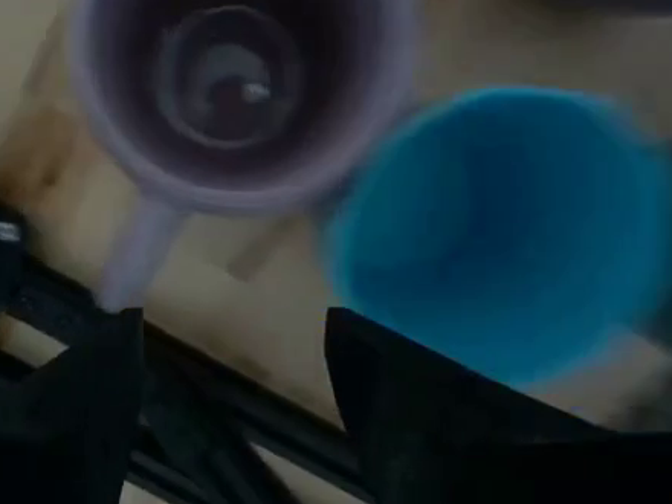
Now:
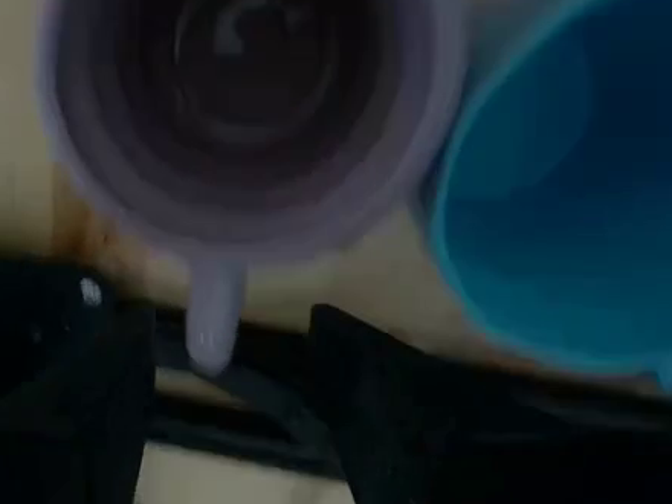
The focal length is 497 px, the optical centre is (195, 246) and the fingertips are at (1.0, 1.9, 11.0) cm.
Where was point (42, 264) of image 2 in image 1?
out of view
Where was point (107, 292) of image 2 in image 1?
[24, 238]
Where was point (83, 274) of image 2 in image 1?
[4, 215]
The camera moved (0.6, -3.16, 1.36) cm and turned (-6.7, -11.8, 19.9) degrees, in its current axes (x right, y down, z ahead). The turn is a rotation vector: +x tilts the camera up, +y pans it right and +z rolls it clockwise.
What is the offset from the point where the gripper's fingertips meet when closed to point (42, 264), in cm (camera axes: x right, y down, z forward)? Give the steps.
Match in image 1: out of view, so can't triangulate
Depth ≈ 22.8 cm
Right of the camera = (x - centre x) * depth / focal length = (42 - 195) * 22.8 / 497 = -7.0 cm
Down from the camera = (y - centre y) * depth / focal length = (264 - 246) * 22.8 / 497 = 0.8 cm
Offset = (right, down, depth) - fingertips = (-7.0, 0.8, 22.8) - (1.0, 1.9, 11.0) = (-8.0, -1.1, 11.8) cm
If I closed now, would that point be between the fingertips? no
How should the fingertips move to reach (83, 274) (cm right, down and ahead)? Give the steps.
Match in image 1: (4, 215)
Lens distortion: small
Corrected for the turn = (4, 215) rotated by (6.7, 11.8, -19.9) degrees = (103, 207)
Shift in y = 207 - 274 = -67 px
Pixels from centre = 207 - 246 = -39 px
Depth = (focal length * move down - pixels from centre * move ahead) / shift = (497 * (-3.16) - (-39) * 1.36) / (-67) = (-1570.52 - (-53.04)) / (-67) = -1517.48 / (-67) = 22.6 cm
Right of the camera = (x - centre x) * depth / focal length = (83 - 195) * 22.6 / 497 = -5.1 cm
Down from the camera = (y - centre y) * depth / focal length = (274 - 246) * 22.6 / 497 = 1.3 cm
Offset = (right, down, depth) - fingertips = (-5.1, 1.3, 22.6) - (1.0, 1.9, 11.0) = (-6.1, -0.6, 11.6) cm
If I closed now, would that point be between the fingertips? no
